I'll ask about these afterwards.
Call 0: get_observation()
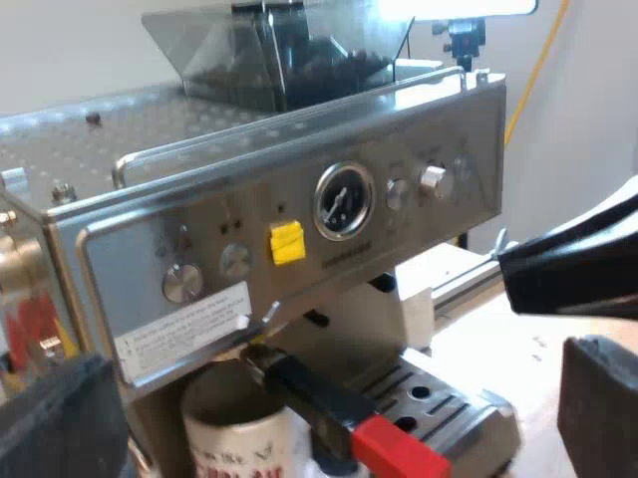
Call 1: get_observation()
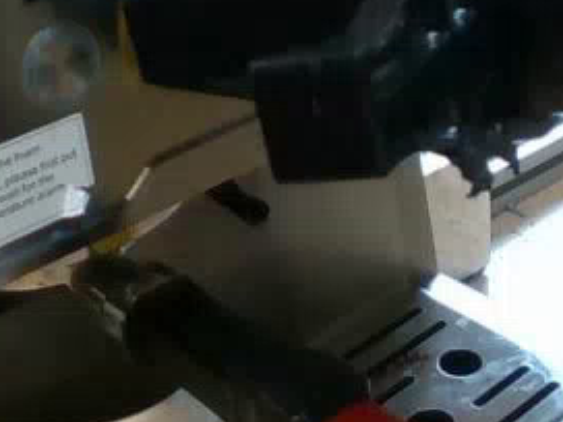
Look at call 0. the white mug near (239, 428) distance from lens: 0.372 metres
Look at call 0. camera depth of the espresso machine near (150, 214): 0.260 metres
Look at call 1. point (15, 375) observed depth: 0.414 metres
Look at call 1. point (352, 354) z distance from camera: 0.536 metres
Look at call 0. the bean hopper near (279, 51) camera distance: 0.348 metres
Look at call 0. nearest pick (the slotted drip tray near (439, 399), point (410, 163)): Point (410, 163)
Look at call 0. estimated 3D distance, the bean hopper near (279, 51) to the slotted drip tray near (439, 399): 0.318 metres
